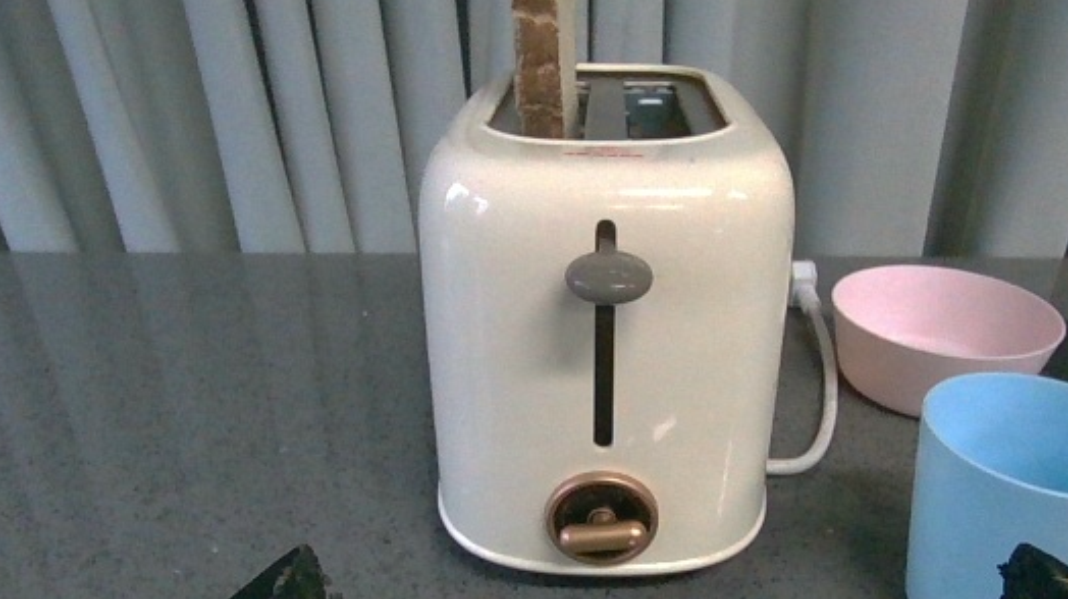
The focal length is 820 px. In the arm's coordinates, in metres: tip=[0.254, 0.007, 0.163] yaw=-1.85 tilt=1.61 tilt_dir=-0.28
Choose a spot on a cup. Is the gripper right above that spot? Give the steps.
Cup: at (1040, 461)
Spot straight below the gripper: below the image
Gap right in the image ≈ 0.166 m
Gap up in the image ≈ 0.171 m
Image right, in the arm's axes = (cos(yaw), sin(yaw)) = (cos(-1.85), sin(-1.85)) = (-0.276, -0.961)
Image up, in the arm's axes = (-sin(yaw), cos(yaw)) = (0.961, -0.276)
Move = gap right * image right + gap up * image up = 0.166 * (-0.276, -0.961) + 0.171 * (0.961, -0.276) = (0.119, -0.207) m
New position = tip + move = (0.254, 0.007) + (0.119, -0.207) = (0.373, -0.200) m
Length of the move = sqrt(0.119^2 + (-0.207)^2) = 0.239 m
Lined up (within 0.02 m)? 0.239 >= 0.02, so no
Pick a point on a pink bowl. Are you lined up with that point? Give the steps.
Pink bowl: at (914, 324)
Spot straight below the gripper: below the image
Gap right in the image ≈ 0.199 m
Gap up in the image ≈ 0.371 m
Image right, in the arm's axes = (cos(yaw), sin(yaw)) = (cos(-1.85), sin(-1.85)) = (-0.276, -0.961)
Image up, in the arm's axes = (-sin(yaw), cos(yaw)) = (0.961, -0.276)
Move = gap right * image right + gap up * image up = 0.199 * (-0.276, -0.961) + 0.371 * (0.961, -0.276) = (0.302, -0.294) m
New position = tip + move = (0.254, 0.007) + (0.302, -0.294) = (0.556, -0.287) m
Length of the move = sqrt(0.302^2 + (-0.294)^2) = 0.421 m
Lined up (within 0.02 m)? 0.421 >= 0.02, so no
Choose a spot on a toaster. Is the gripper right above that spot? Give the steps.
Toaster: at (606, 267)
Spot straight below the gripper: below the image
Gap right in the image ≈ 0.000 m
Gap up in the image ≈ 0.130 m
Image right, in the arm's axes = (cos(yaw), sin(yaw)) = (cos(-1.85), sin(-1.85)) = (-0.276, -0.961)
Image up, in the arm's axes = (-sin(yaw), cos(yaw)) = (0.961, -0.276)
Move = gap right * image right + gap up * image up = 0.000 * (-0.276, -0.961) + 0.130 * (0.961, -0.276) = (0.125, -0.036) m
New position = tip + move = (0.254, 0.007) + (0.125, -0.036) = (0.379, -0.029) m
Length of the move = sqrt(0.125^2 + (-0.036)^2) = 0.130 m
Lined up (within 0.02 m)? 0.130 >= 0.02, so no
